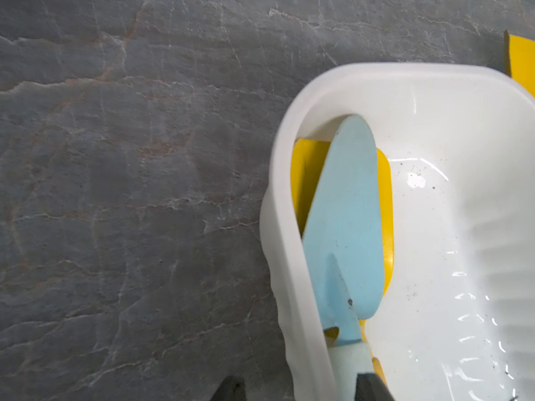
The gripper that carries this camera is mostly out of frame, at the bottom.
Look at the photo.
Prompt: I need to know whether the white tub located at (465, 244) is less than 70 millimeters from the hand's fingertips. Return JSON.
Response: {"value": false}

